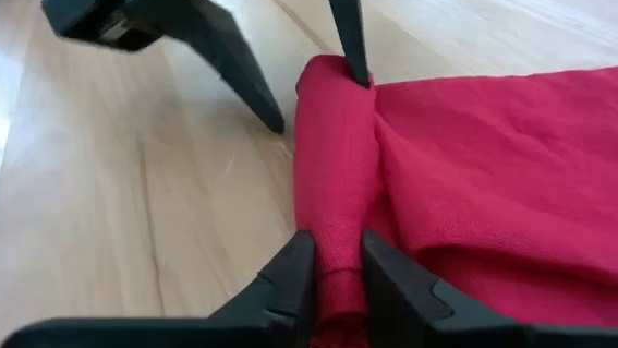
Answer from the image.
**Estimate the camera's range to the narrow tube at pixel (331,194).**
4.5 in

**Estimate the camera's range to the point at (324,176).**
4.8 in

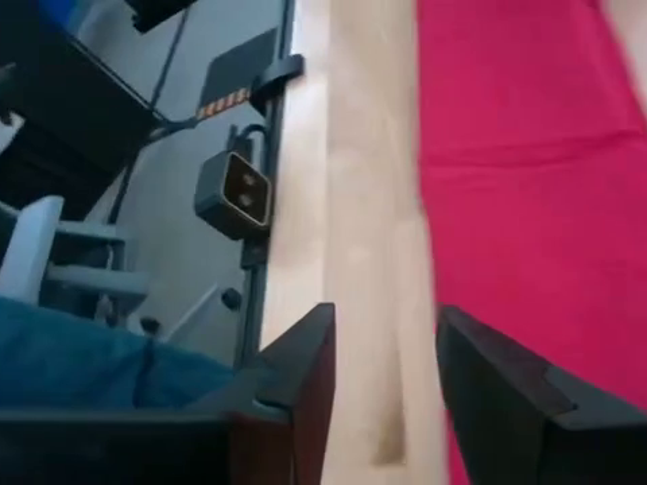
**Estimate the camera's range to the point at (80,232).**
40.3 in

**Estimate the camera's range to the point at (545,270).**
7.9 in

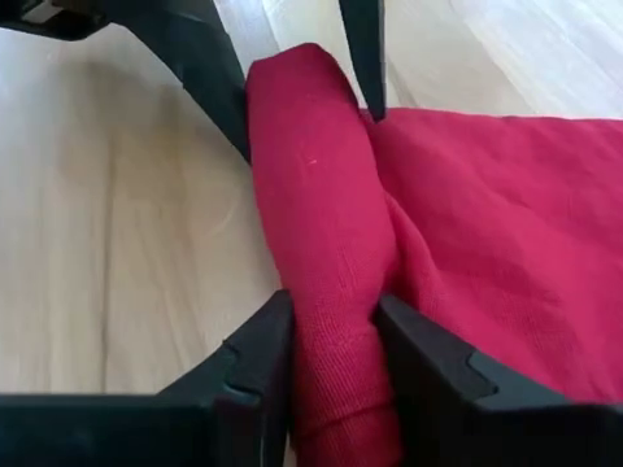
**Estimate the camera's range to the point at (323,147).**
4.7 in

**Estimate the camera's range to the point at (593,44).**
7.6 in

